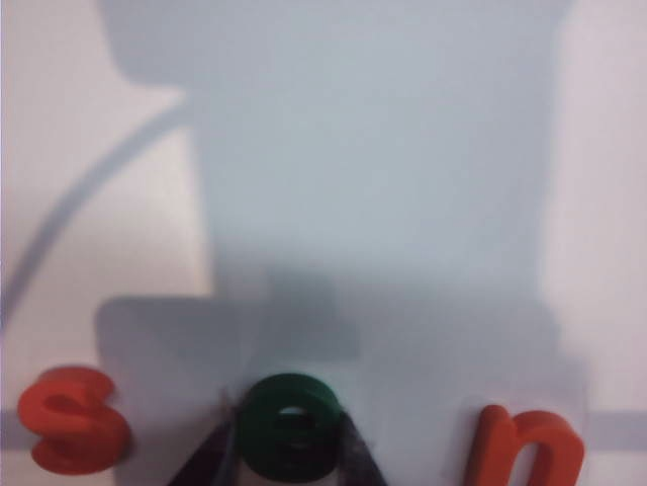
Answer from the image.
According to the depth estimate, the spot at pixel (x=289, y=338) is 9.7 cm from the camera.
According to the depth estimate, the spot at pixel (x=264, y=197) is 8.9 cm from the camera.
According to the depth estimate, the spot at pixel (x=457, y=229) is 9.1 cm from the camera.
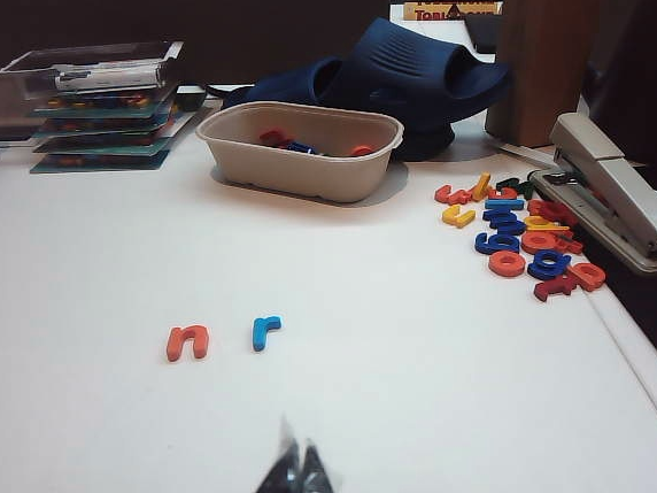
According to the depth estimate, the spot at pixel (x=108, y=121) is 55.7 cm from the camera.
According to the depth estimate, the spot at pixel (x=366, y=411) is 26.9 cm from the camera.
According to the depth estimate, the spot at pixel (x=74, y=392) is 29.0 cm from the camera.
